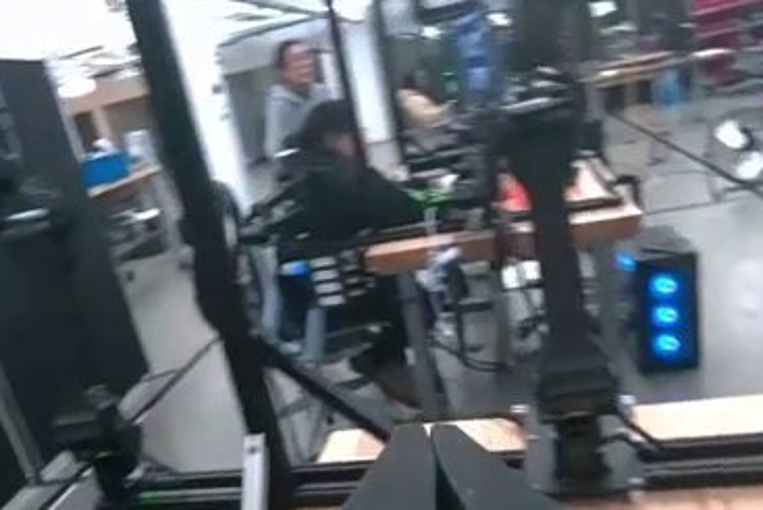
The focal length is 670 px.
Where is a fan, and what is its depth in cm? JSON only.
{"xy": [747, 150], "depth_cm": 487.3}
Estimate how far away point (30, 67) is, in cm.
307.4
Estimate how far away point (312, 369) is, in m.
0.783
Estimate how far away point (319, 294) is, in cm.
234.6
